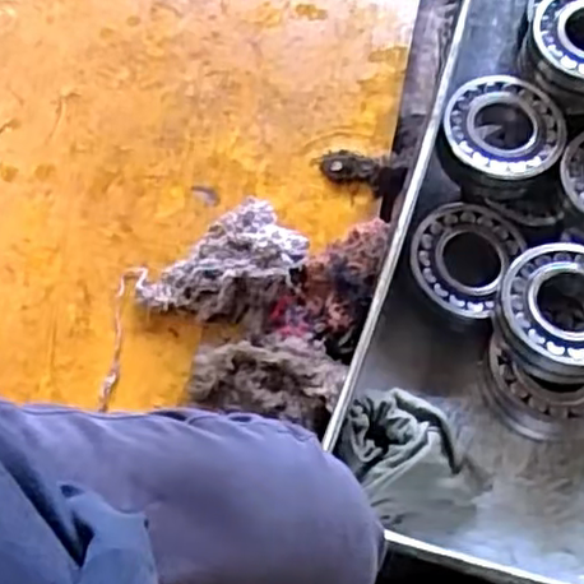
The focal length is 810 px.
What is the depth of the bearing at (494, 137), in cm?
75.1
